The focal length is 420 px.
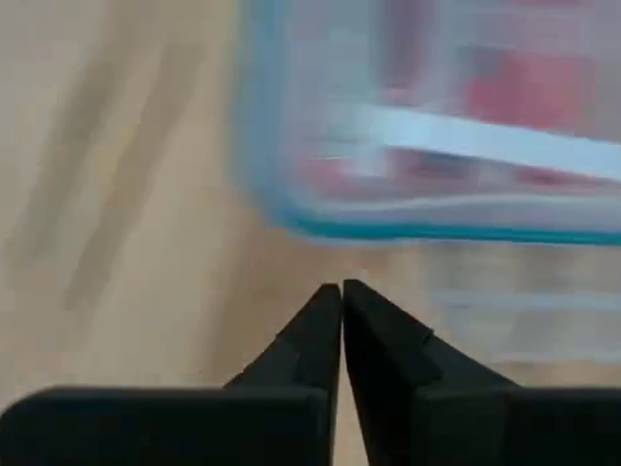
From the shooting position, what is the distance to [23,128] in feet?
0.586

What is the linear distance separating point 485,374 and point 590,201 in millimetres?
188

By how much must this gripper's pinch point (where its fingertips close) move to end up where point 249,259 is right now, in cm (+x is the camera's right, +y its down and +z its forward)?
(-3.6, -0.7, 7.6)

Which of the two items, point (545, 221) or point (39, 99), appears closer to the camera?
point (39, 99)

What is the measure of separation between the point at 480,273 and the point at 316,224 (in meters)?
0.081

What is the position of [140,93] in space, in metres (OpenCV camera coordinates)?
(-0.077, -0.063, 0.187)

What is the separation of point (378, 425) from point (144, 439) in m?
0.052

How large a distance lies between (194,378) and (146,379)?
0.064 feet

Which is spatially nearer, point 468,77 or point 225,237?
point 225,237

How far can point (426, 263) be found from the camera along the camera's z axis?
19.5cm

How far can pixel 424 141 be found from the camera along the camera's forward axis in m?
0.201

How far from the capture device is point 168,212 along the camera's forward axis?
0.183m

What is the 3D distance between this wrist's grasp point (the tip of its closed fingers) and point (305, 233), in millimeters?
83

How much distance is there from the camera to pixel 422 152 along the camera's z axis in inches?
7.87

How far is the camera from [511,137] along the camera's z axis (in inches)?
8.17

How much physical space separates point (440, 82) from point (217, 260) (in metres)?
0.137

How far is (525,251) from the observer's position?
0.203 m

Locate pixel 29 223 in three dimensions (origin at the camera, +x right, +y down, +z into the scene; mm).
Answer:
(-119, -4, 174)

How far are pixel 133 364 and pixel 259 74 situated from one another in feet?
0.458

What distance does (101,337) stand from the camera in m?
0.173

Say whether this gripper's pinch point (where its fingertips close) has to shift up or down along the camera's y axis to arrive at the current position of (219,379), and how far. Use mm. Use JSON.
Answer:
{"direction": "down", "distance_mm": 44}

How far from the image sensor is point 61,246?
175 mm

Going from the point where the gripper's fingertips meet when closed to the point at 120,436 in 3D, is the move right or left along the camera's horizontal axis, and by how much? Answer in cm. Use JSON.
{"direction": "left", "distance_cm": 2.4}

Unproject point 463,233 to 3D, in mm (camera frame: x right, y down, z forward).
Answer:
(72, 0, 199)
